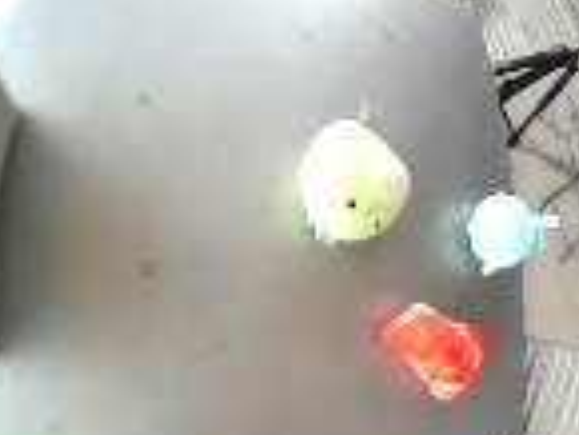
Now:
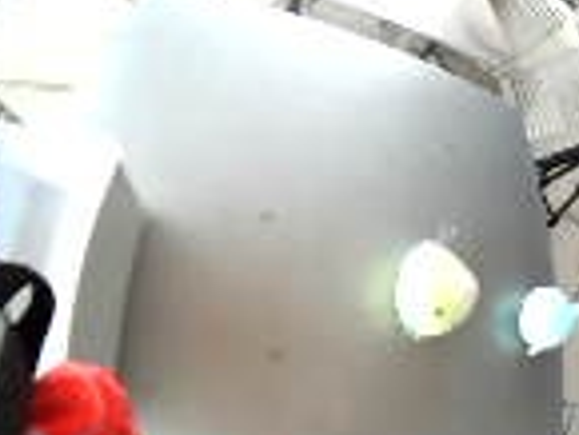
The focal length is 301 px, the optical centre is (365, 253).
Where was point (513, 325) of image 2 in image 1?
[460, 237]
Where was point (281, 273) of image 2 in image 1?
[161, 166]
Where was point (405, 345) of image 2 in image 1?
[317, 253]
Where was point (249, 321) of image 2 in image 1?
[122, 225]
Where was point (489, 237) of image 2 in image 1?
[430, 135]
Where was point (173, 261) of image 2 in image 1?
[44, 164]
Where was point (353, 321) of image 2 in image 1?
[251, 222]
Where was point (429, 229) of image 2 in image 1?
[349, 110]
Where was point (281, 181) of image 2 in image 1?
[169, 63]
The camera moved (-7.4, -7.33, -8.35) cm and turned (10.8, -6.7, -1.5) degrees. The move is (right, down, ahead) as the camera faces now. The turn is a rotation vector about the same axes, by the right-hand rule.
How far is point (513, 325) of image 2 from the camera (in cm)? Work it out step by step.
Match in image 1: (460, 237)
Lens distortion: too large to triangulate
Depth by eye ~ 54.8 cm
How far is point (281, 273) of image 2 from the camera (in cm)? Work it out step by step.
Match in image 1: (161, 166)
Lens distortion: too large to triangulate
Depth by eye ~ 41.1 cm
